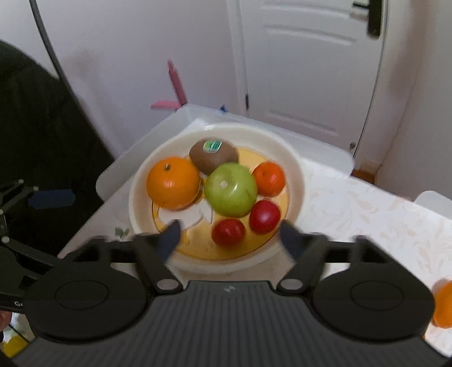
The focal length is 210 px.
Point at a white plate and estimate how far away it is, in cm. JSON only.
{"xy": [294, 158], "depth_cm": 23.1}
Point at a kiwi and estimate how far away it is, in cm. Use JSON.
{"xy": [213, 156], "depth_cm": 23.7}
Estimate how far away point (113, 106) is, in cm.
64.3
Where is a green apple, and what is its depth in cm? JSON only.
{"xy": [231, 189], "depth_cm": 19.2}
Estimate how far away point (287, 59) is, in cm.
96.5
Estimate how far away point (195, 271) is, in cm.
16.1
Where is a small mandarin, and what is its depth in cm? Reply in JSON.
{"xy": [269, 178], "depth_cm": 21.5}
